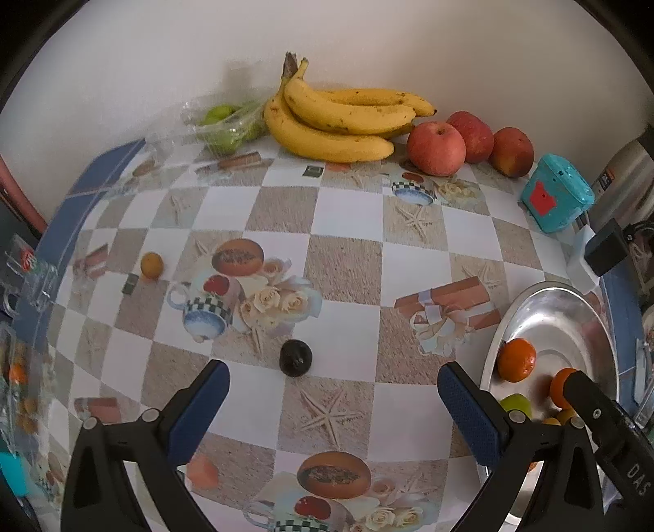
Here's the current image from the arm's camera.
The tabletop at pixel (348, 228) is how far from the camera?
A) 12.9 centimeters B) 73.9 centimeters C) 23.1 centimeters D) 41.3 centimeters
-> C
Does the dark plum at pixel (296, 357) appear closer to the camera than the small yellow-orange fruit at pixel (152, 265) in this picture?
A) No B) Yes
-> B
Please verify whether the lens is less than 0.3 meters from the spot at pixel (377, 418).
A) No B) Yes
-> B
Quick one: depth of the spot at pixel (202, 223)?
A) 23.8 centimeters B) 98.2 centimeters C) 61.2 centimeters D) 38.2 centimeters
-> A
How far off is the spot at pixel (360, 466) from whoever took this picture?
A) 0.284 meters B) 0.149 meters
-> B
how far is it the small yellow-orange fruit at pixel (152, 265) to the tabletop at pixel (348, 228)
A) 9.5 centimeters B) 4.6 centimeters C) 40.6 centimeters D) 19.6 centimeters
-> D
